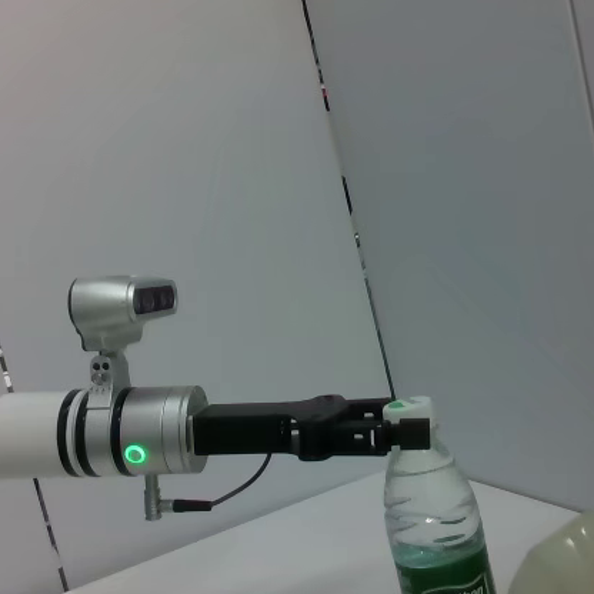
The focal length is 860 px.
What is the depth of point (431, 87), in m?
0.802
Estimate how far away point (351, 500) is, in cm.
94.7
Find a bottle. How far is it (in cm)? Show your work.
Pixel: (434, 524)
Opposite edges: (390, 541), (480, 521)
Span in the image = sqrt((480 - 390)^2 + (541 - 521)^2) = 92 px
Physical span: about 5.7 cm
Depth = focal length * physical span / span in the image = 860 * 5.7 / 92 = 53.3 cm
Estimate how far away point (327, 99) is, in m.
0.982
